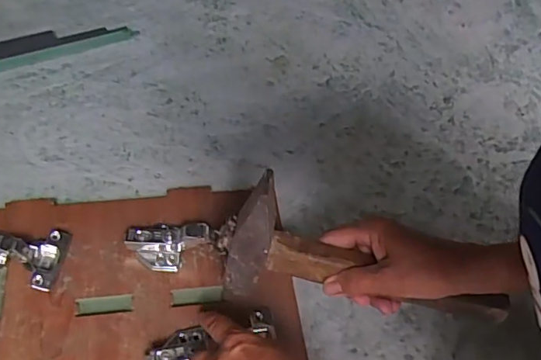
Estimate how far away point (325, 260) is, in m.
0.42
